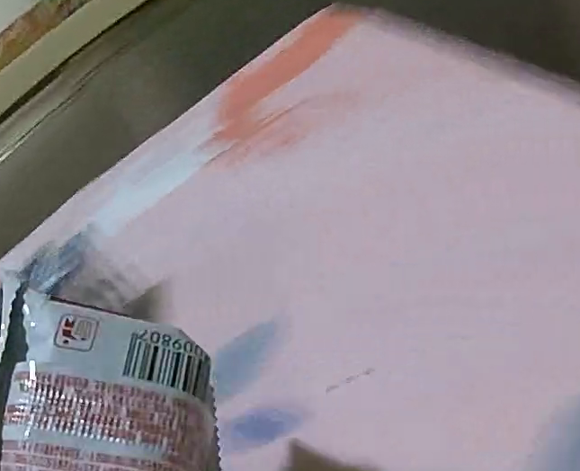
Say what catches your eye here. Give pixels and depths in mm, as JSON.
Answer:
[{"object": "cloth", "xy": [520, 331], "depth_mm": 162}]

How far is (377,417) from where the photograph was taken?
0.163 metres

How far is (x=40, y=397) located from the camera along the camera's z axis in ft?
0.322

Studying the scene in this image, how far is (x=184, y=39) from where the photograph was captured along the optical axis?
2.363 ft

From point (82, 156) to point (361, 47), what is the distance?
444 millimetres

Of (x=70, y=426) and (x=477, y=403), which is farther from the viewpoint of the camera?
(x=477, y=403)

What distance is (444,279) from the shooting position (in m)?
0.191

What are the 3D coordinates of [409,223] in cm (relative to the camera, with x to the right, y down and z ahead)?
(4.8, -0.7, 22.1)

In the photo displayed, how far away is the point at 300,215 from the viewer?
0.855ft

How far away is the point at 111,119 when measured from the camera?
0.692m

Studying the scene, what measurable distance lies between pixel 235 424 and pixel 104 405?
0.093 meters

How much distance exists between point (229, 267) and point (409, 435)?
0.129 metres

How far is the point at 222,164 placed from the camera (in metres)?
0.342

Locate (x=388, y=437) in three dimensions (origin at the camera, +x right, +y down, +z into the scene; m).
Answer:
(0.031, 0.058, 0.156)

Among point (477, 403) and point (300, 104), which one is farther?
point (300, 104)

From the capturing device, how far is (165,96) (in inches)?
28.48

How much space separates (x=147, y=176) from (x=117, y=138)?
342mm

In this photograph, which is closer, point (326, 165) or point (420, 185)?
point (420, 185)
